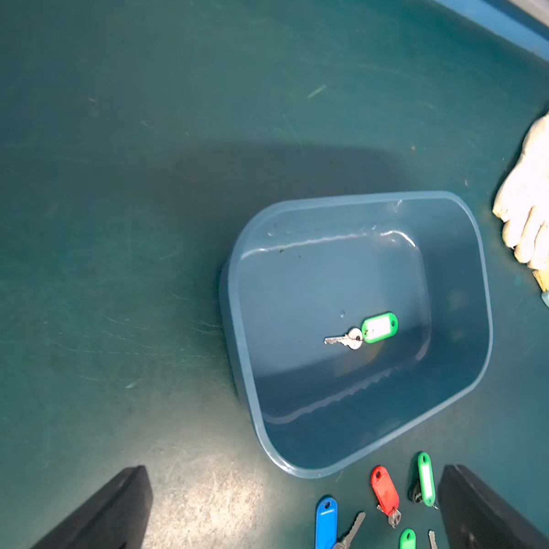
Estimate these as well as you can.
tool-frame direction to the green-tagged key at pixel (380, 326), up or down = Down
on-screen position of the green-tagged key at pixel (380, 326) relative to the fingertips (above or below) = Above
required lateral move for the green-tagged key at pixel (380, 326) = Right
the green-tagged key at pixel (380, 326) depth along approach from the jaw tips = 0.19 m
